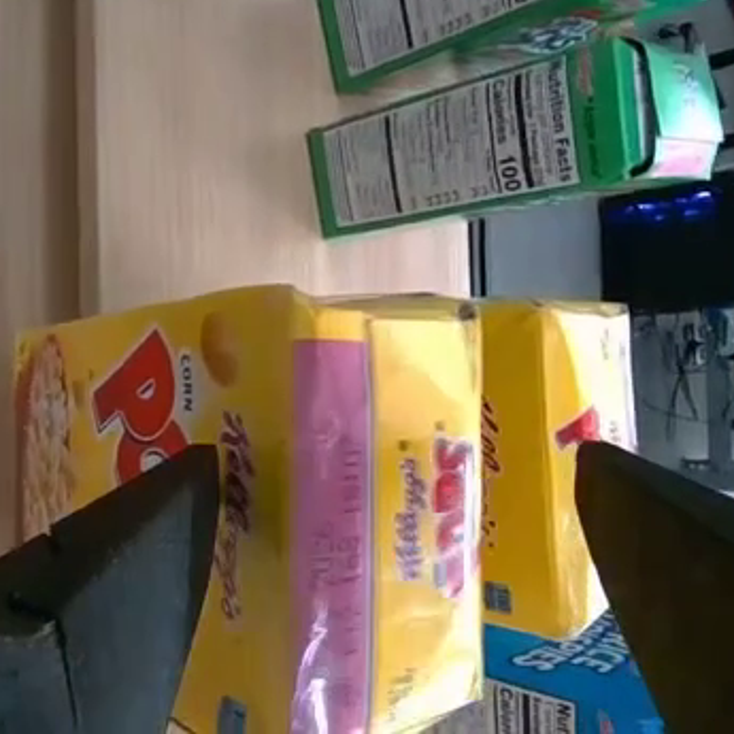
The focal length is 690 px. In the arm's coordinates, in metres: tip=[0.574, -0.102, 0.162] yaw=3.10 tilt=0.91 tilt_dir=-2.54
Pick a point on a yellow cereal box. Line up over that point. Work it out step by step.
Yellow cereal box: pixel (254, 447)
Going straight down, the gripper lands at: (410, 466)
Offset right in the picture ~ -0.020 m
Offset up in the picture ~ 0.002 m
Picture right, in the arm's axes = (cos(yaw), sin(yaw)) = (cos(3.10), sin(3.10)) = (-0.999, 0.042)
Picture up, in the arm's axes = (-sin(yaw), cos(yaw)) = (-0.042, -0.999)
Move = offset right * picture right + offset up * picture up = -0.020 * (-0.999, 0.042) + 0.002 * (-0.042, -0.999) = (0.020, -0.003) m
New position = tip + move = (0.574, -0.102) + (0.020, -0.003) = (0.594, -0.105) m
Length of the move = sqrt(0.020**2 + (-0.003)**2) = 0.02022 m
Lined up before the move (within 0.02 m)? 0.02022 >= 0.02, so no
